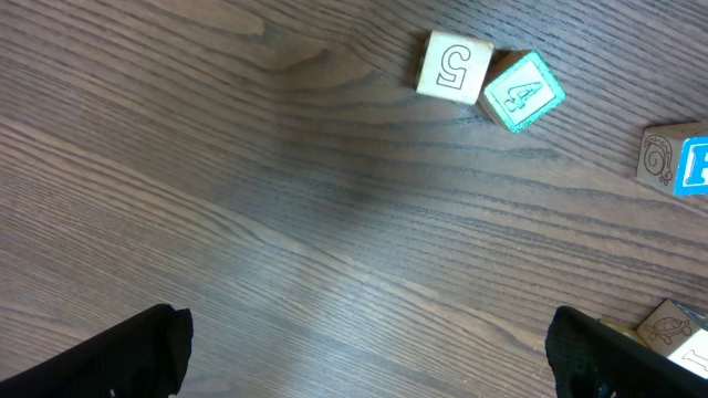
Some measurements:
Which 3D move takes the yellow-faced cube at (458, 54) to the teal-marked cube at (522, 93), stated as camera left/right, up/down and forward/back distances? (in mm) 32 right, 18 down, 2 forward
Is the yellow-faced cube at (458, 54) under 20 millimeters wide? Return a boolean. false
